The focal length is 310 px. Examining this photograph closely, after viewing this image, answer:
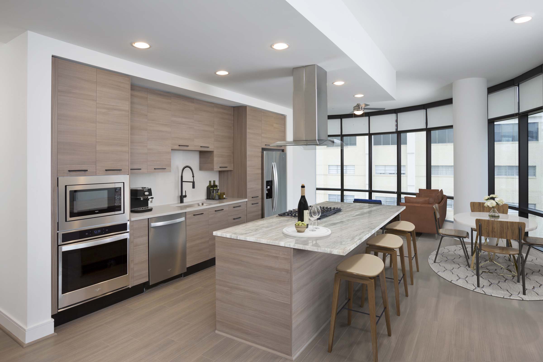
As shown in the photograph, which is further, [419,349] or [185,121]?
[185,121]

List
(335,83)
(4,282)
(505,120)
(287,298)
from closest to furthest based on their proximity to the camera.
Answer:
(287,298), (4,282), (335,83), (505,120)

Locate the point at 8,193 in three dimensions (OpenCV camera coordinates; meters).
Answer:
(-2.39, 0.12, 2.79)

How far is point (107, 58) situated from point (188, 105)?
136cm

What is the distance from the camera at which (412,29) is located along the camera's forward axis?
3375mm

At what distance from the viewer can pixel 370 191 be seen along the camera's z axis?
27.2ft

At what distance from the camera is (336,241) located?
7.55ft

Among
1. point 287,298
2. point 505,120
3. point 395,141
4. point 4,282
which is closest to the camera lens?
point 287,298

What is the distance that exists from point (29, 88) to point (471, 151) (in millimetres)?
6179

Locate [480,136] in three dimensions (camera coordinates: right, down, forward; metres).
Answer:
(3.62, -0.77, 5.32)

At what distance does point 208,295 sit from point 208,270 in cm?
92

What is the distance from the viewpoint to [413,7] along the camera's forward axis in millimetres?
2930

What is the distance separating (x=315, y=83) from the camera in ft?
11.1

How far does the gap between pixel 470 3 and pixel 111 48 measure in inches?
135

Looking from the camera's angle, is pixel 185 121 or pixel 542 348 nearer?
pixel 542 348

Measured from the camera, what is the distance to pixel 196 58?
10.7 feet

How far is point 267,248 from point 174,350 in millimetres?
1104

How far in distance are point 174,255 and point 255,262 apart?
6.05 feet

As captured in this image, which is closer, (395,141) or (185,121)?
(185,121)

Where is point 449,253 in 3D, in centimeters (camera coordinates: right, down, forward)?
(287, 117, 493)

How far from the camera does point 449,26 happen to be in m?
3.30

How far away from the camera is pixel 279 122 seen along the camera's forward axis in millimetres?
6105

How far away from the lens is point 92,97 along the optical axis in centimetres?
304
